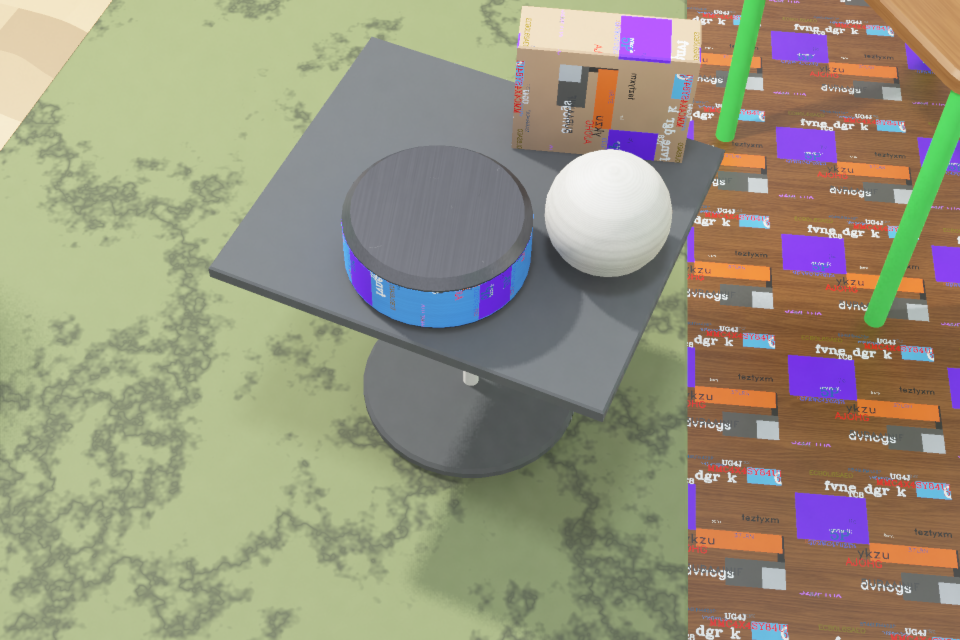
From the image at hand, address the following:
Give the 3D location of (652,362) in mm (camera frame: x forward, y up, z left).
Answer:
(836, -24, -97)

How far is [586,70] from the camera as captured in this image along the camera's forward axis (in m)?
0.68

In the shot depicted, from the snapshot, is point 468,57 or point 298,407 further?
point 468,57

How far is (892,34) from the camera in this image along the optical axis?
2.35 m

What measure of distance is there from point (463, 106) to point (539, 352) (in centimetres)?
15.4

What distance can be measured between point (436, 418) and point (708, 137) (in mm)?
1487

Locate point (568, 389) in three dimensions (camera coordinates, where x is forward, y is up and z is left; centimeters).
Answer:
(63.9, -3.0, -3.8)

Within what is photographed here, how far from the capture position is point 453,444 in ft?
2.60

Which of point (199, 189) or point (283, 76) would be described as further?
point (283, 76)

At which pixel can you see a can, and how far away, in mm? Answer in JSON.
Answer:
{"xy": [437, 236], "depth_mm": 643}

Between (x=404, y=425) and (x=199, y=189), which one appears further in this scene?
(x=199, y=189)

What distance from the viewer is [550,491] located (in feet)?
2.57

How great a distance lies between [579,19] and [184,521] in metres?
0.33

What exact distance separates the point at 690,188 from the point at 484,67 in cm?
30.1

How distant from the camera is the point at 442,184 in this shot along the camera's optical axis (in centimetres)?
66.1

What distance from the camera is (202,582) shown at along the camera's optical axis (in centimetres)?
74.8

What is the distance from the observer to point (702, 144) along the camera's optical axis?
2.387ft

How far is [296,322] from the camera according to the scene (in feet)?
2.78
